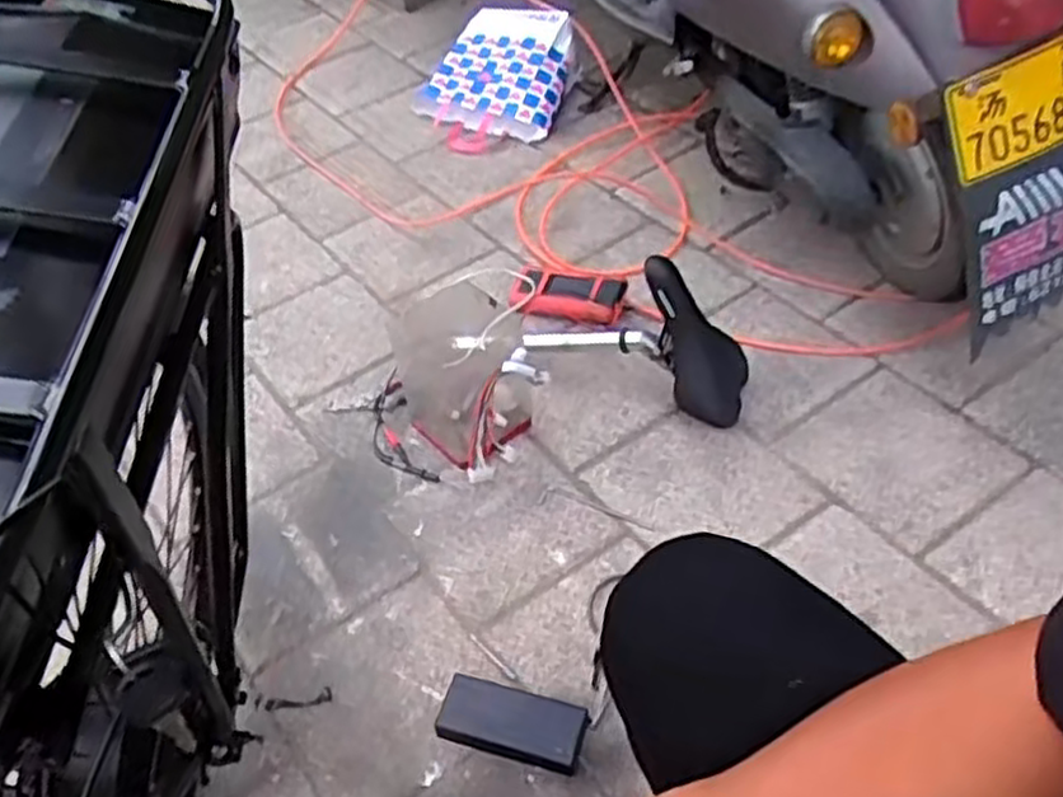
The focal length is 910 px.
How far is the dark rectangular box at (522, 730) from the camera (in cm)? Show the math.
Edge pixels: (441, 703), (582, 743)
True span ≈ 17.0 cm
Span in pixels = √((582 - 441)² + (743 - 703)²) = 147 px
Distance from the camera = focal length · true span / span in pixels = 910 · 17.0 / 147 = 105.2 cm
